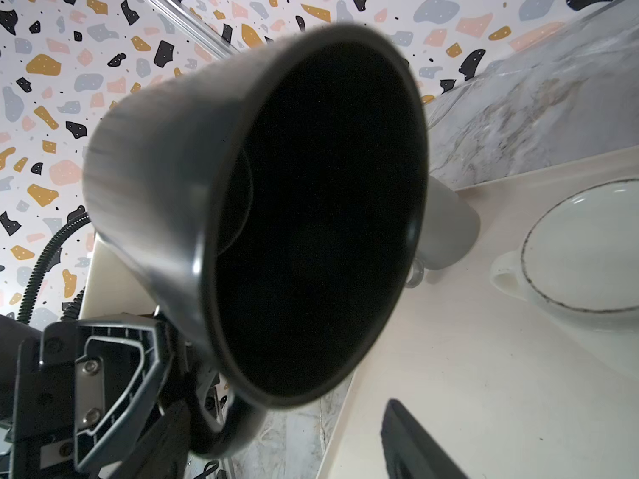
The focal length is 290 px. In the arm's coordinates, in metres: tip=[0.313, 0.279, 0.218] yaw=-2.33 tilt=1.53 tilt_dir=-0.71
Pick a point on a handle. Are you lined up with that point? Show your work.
Handle: at (233, 432)
Spot straight below the gripper: (288, 415)
Gap right in the picture: about -0.009 m
Gap up in the picture: about -0.007 m
Picture right, in the arm's axes = (cos(yaw), sin(yaw)) = (cos(-2.33), sin(-2.33)) = (-0.688, -0.725)
Picture up, in the arm's axes = (-sin(yaw), cos(yaw)) = (0.725, -0.688)
Move = gap right * picture right + gap up * picture up = -0.009 * (-0.688, -0.725) + (-0.007) * (0.725, -0.688) = (0.001, 0.011) m
New position = tip + move = (0.313, 0.279) + (0.001, 0.011) = (0.314, 0.290) m
Length of the move = sqrt(0.001^2 + 0.011^2) = 0.011 m
Lined up (within 0.02 m)? 0.011 < 0.02, so yes
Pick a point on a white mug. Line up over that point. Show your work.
White mug: at (607, 264)
Spot straight below the gripper: (288, 415)
Gap right in the picture: about 0.106 m
Gap up in the picture: about 0.061 m
Picture right, in the arm's axes = (cos(yaw), sin(yaw)) = (cos(-2.33), sin(-2.33)) = (-0.688, -0.725)
Picture up, in the arm's axes = (-sin(yaw), cos(yaw)) = (0.725, -0.688)
Move = gap right * picture right + gap up * picture up = 0.106 * (-0.688, -0.725) + 0.061 * (0.725, -0.688) = (-0.029, -0.119) m
New position = tip + move = (0.313, 0.279) + (-0.029, -0.119) = (0.284, 0.160) m
Length of the move = sqrt((-0.029)^2 + (-0.119)^2) = 0.122 m
Lined up before the move (within 0.02 m)? 0.122 >= 0.02, so no
